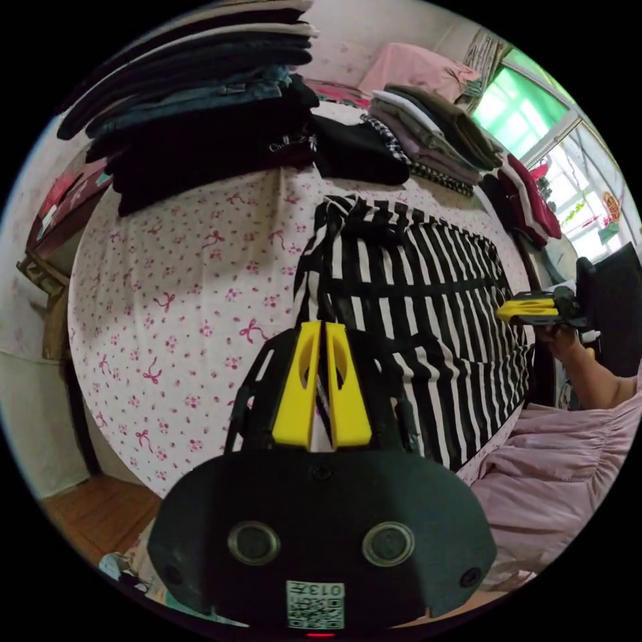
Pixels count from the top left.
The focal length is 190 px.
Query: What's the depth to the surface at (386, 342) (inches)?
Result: 9.9 in
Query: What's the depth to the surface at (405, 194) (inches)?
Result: 14.8 in
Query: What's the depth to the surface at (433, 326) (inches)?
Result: 11.3 in
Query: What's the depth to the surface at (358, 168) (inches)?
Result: 12.4 in
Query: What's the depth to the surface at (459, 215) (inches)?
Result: 16.6 in
